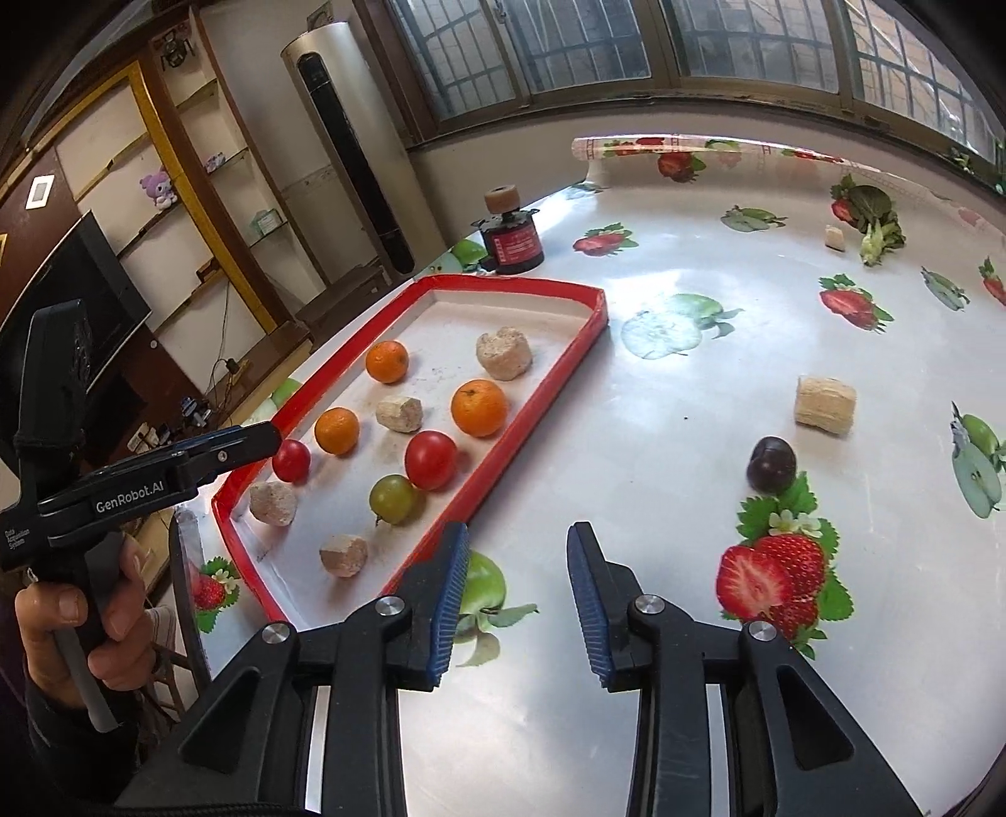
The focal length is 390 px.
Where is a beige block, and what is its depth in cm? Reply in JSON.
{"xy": [825, 405], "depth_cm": 15.8}
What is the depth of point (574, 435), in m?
0.225
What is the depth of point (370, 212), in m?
1.592
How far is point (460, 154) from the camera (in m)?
1.518
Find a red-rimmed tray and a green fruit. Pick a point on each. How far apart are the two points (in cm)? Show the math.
Red-rimmed tray: at (521, 411), depth ≈ 20.8 cm
Green fruit: at (393, 499), depth ≈ 20.5 cm
Difference in the image plane ≈ 8.6 cm
Depth difference = 20.8 - 20.5 = 0.3 cm
Straight-line distance = √(difference in the image plane² + depth difference²) = √(8.6² + 0.3²) = 8.6 cm
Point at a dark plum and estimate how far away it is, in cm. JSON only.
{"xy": [772, 464], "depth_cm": 15.2}
